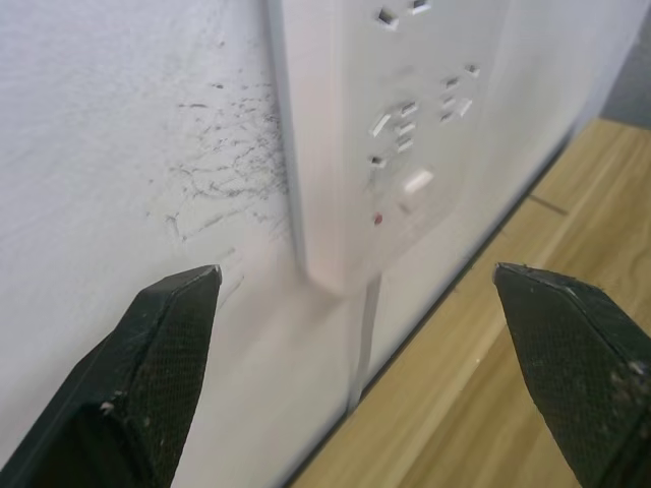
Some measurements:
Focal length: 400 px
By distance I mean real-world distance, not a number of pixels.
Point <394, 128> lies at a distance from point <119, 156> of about 8cm.
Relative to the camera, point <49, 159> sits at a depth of 8cm.
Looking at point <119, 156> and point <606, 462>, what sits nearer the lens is point <606, 462>.
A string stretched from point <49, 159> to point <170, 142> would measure 3cm.
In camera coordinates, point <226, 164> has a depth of 12cm.
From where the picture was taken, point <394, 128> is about 13cm away.
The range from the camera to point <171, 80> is 10cm.
